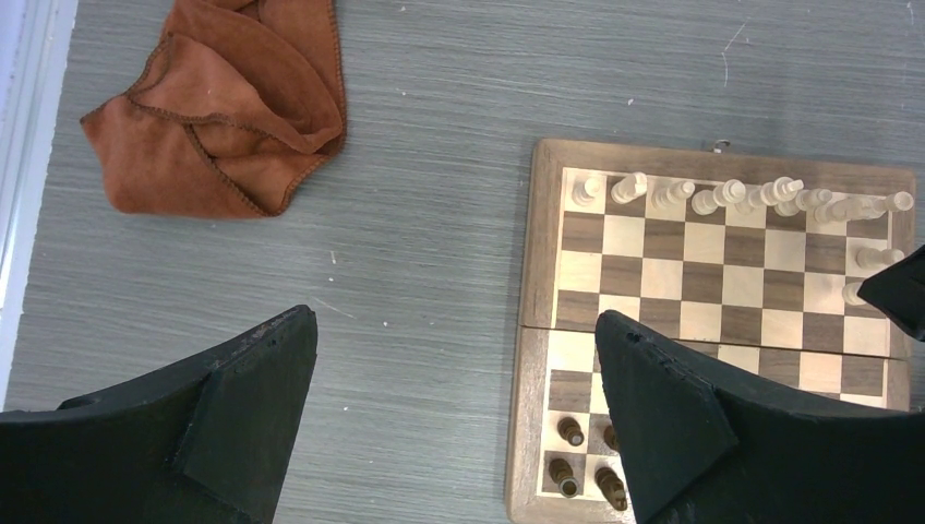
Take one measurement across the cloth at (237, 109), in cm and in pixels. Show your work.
Real size: about 19.4 cm
Edges: (96, 109), (345, 109)
Size in the image = 345 - 96 = 249 px
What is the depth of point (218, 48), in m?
0.36
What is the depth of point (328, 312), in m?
0.37
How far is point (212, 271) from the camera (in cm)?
37.6
